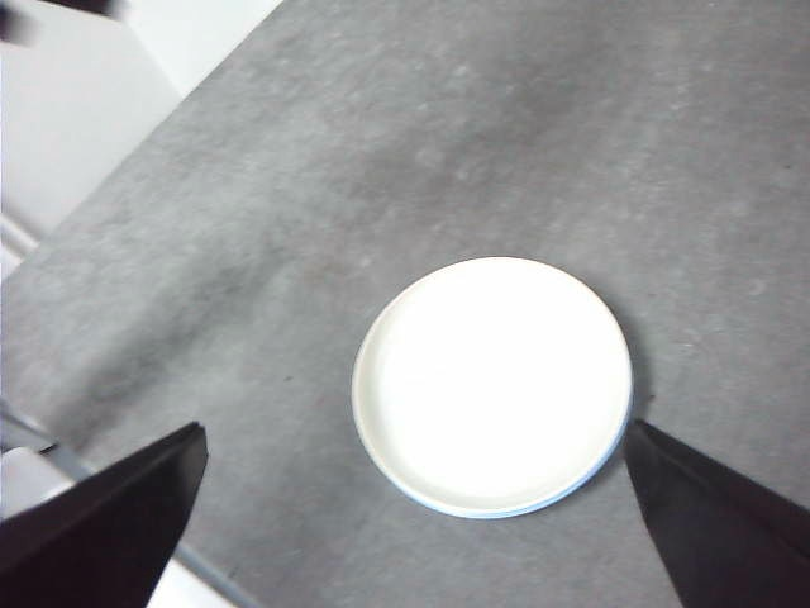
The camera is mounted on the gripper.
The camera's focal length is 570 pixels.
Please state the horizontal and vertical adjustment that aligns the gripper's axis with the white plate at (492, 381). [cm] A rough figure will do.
6 centimetres right / 15 centimetres down
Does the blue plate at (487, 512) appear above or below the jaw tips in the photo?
below
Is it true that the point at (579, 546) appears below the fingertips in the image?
yes
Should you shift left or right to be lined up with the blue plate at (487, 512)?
right
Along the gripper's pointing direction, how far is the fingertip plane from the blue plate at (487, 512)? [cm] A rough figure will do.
20 centimetres
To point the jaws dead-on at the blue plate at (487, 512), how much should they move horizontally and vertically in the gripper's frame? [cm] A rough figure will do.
5 centimetres right / 19 centimetres down
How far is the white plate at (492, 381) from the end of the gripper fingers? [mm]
325 millimetres
